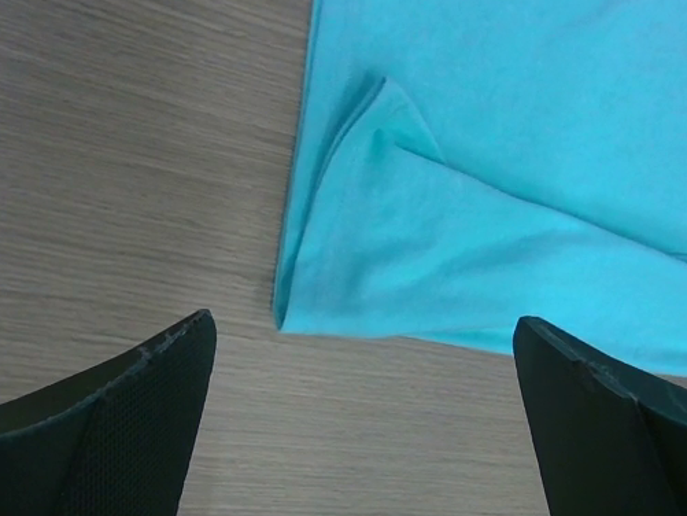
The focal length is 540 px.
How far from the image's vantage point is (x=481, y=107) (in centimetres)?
27.6

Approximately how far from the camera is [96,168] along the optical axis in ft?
0.786

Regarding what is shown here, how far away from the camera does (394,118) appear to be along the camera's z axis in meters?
0.258

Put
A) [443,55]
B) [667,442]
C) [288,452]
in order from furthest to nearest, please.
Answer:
[288,452] > [443,55] > [667,442]

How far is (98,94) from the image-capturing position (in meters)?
0.234

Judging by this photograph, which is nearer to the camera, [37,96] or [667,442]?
[667,442]

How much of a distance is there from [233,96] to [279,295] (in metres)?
0.095

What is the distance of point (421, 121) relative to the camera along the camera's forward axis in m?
0.263

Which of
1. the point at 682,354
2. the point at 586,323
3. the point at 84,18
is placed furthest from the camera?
the point at 682,354

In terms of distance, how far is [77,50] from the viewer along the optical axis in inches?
9.02

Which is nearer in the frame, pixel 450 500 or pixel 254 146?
pixel 254 146

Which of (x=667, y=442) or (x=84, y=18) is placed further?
(x=84, y=18)

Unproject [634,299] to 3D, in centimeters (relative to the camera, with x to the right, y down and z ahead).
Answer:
(18.1, 2.6, 32.3)

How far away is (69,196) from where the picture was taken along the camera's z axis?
239mm

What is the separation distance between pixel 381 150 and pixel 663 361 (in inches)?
9.36

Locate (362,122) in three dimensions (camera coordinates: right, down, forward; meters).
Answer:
(0.009, -0.063, 0.250)

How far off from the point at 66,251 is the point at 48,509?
19.1cm

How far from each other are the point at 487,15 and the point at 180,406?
239 millimetres

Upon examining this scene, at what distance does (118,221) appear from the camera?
0.806 ft

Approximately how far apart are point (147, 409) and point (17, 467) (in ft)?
0.124

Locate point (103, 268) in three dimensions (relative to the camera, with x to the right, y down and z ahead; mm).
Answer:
(-107, 5, 248)

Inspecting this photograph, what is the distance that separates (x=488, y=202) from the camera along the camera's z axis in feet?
0.911

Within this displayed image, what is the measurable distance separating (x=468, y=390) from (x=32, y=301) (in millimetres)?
225
